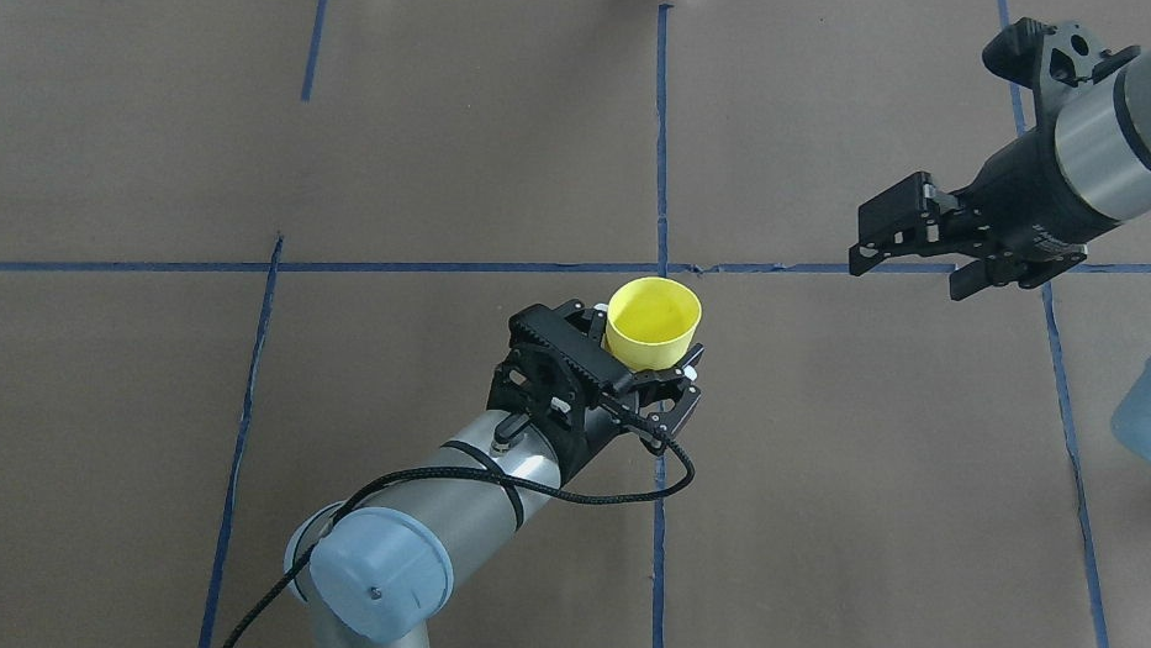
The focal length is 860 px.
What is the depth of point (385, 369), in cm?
85.4
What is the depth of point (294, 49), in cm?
98.8
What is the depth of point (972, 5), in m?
1.023
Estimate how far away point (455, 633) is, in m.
0.767
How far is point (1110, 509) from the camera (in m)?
0.814
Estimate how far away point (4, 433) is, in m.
0.825
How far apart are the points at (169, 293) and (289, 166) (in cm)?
18.1
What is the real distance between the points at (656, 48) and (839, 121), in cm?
22.6
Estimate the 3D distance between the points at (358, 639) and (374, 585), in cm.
11.0
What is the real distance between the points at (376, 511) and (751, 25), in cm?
75.2
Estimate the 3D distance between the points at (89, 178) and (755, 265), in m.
0.723
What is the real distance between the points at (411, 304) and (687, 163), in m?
0.331
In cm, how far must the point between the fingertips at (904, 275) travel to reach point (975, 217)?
10.9
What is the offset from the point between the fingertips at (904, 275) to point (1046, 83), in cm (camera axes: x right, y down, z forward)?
4.5, -9.5, -14.2
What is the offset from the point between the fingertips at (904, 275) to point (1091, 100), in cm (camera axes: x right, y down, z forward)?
5.1, -7.3, -18.2
